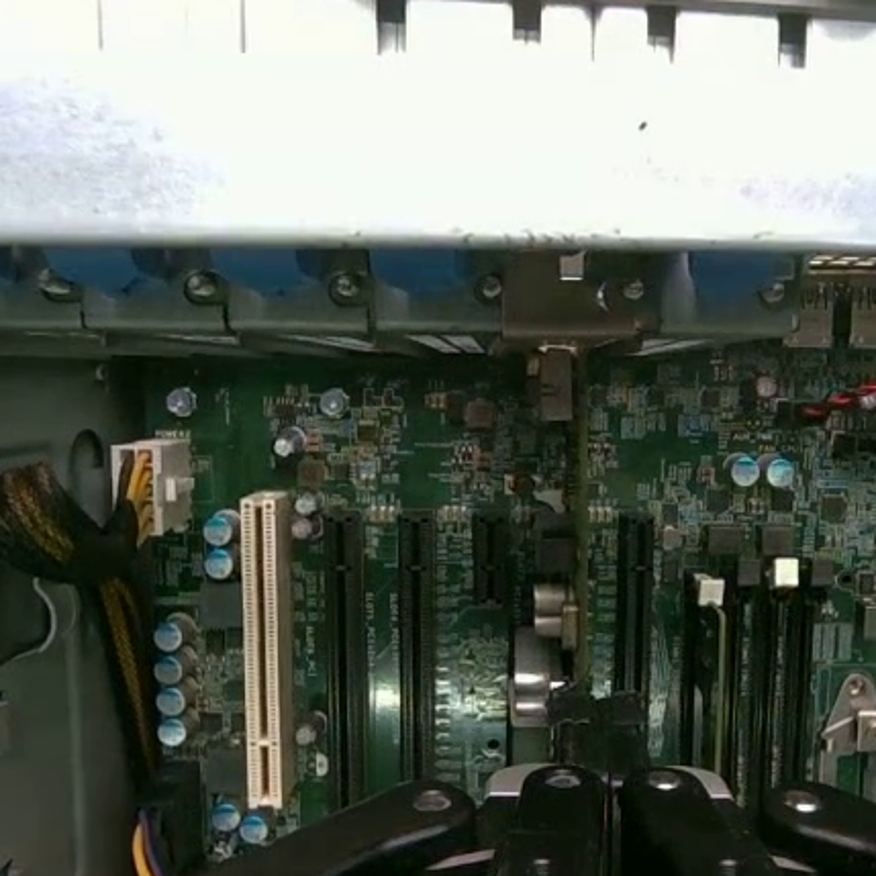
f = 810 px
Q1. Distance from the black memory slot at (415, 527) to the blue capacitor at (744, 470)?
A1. 0.092 m.

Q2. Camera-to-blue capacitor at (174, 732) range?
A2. 0.221 m.

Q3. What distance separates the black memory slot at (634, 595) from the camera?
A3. 0.226 m.

